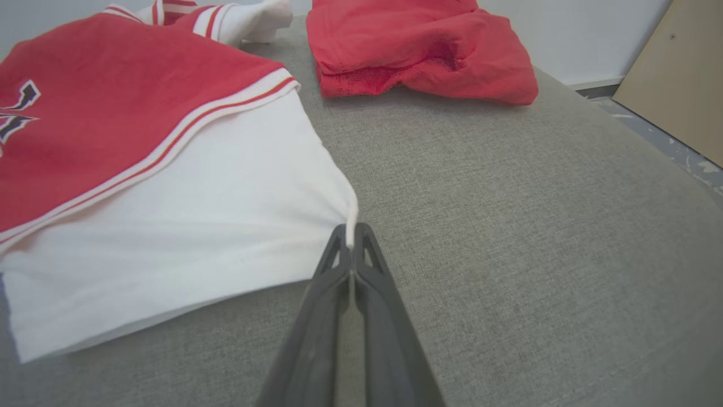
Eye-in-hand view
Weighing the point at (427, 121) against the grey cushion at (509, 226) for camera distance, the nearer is the grey cushion at (509, 226).
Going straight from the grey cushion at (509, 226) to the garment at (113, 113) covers 238 millimetres.
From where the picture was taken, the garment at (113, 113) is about 161 millimetres away.
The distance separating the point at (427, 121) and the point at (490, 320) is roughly 129 millimetres.
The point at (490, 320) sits 115 millimetres from the camera.
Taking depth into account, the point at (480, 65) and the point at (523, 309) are 140 millimetres apart.
